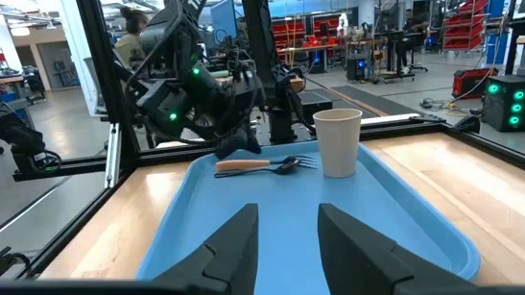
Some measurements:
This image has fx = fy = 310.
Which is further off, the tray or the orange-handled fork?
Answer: The orange-handled fork
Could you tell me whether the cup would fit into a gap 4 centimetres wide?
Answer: No
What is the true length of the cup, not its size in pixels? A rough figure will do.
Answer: Roughly 12 centimetres
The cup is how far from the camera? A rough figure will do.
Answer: Roughly 49 centimetres
